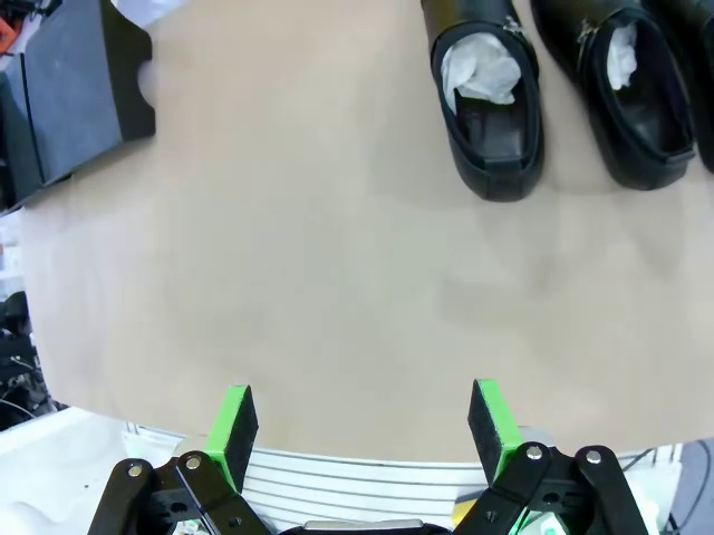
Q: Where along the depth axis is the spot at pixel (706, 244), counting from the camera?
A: 27.5 centimeters
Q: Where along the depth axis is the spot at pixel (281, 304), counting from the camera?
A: 42.7 centimeters
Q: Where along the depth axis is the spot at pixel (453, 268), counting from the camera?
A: 36.3 centimeters
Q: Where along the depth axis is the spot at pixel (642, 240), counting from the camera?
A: 30.0 centimeters
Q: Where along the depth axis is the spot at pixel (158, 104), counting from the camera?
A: 45.8 centimeters
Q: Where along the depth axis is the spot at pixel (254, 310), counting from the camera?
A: 44.0 centimeters
